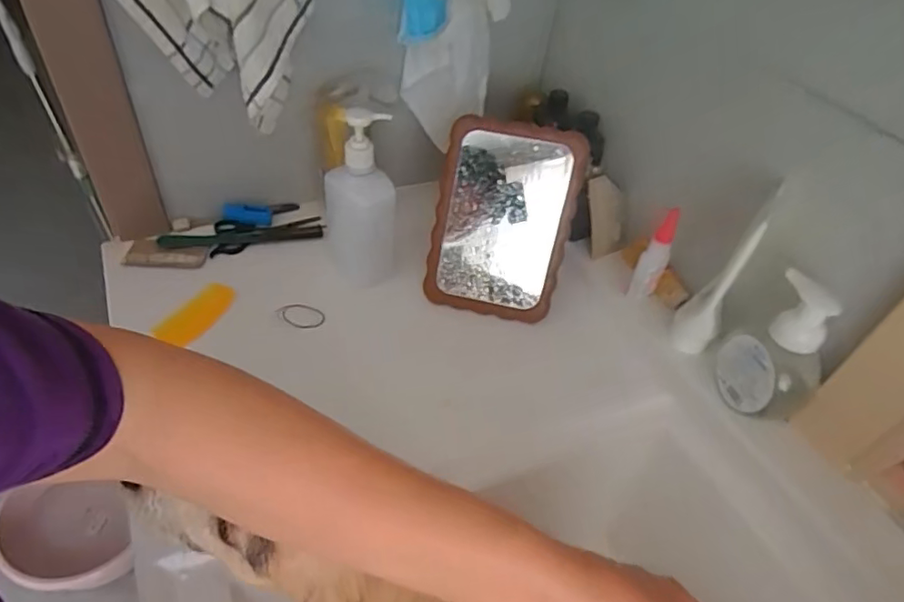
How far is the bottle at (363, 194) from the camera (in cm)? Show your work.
Opposite edges: (360, 107), (359, 284)
True span ≈ 20.4 cm
Apparent span = sqrt((360 - 359)^2 + (284 - 107)^2) = 177 px
Focal length ≈ 570 px
Distance = focal length * true span / apparent span = 570 * 20.4 / 177 = 65.7 cm
